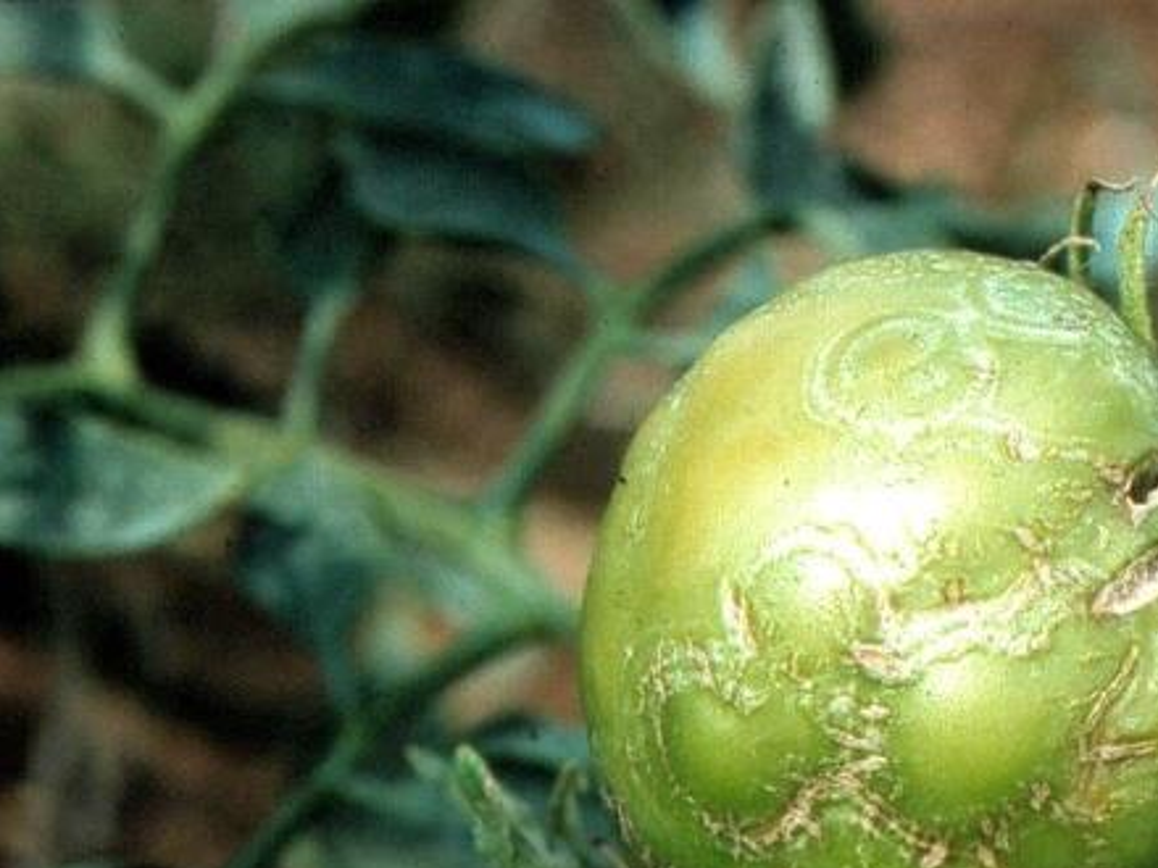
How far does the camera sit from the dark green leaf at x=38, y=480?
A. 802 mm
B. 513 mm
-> B.
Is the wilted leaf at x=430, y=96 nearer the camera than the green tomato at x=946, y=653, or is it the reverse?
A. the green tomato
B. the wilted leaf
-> A.
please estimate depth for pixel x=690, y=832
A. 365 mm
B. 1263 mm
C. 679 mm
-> A.
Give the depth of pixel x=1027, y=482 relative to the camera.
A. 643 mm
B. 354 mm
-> B.
